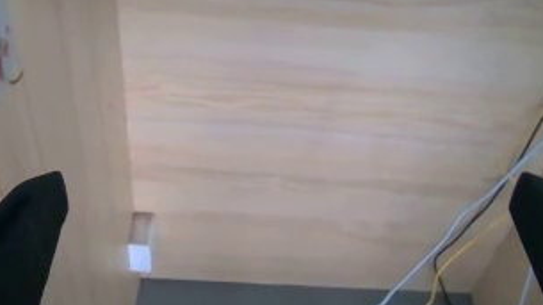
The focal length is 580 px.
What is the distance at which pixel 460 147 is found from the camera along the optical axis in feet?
3.343

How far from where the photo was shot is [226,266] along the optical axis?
119.7 centimetres

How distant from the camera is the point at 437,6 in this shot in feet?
2.819

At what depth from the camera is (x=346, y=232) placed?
1.146 metres

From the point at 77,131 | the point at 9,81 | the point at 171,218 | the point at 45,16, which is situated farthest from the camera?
the point at 171,218

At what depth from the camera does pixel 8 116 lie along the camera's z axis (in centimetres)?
42.5

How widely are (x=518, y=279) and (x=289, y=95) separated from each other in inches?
21.95

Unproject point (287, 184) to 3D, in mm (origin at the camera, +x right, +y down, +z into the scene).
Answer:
(29, 60, 1058)

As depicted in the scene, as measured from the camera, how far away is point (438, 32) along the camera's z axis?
34.78 inches

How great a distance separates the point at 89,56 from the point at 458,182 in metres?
0.682

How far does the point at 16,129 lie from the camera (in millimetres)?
443

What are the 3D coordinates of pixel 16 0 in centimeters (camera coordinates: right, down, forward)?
(-18.4, -10.8, 44.0)

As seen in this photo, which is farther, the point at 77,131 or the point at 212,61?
the point at 212,61

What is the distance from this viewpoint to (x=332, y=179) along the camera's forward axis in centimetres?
105.6

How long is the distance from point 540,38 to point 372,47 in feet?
0.786

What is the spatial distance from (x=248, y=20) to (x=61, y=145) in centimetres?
37.9

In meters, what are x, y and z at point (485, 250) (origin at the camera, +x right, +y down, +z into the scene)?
(0.420, 0.196, 1.178)

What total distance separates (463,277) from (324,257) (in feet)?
0.974

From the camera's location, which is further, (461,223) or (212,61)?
(461,223)

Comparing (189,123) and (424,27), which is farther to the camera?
(189,123)

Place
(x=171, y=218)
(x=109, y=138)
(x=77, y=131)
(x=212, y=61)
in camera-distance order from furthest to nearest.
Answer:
(x=171, y=218) > (x=212, y=61) > (x=109, y=138) > (x=77, y=131)

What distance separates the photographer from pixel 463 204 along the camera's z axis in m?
1.107

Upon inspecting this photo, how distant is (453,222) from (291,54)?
1.585 ft
